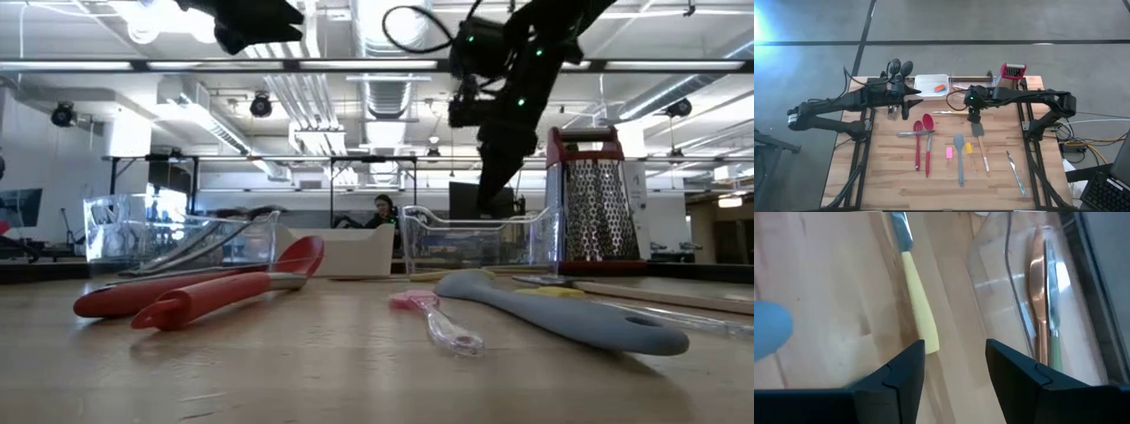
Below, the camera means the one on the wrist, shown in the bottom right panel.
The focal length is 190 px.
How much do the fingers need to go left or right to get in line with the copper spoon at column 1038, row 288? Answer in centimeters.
Roughly 10.9 cm right.

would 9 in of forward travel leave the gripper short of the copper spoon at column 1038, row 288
no

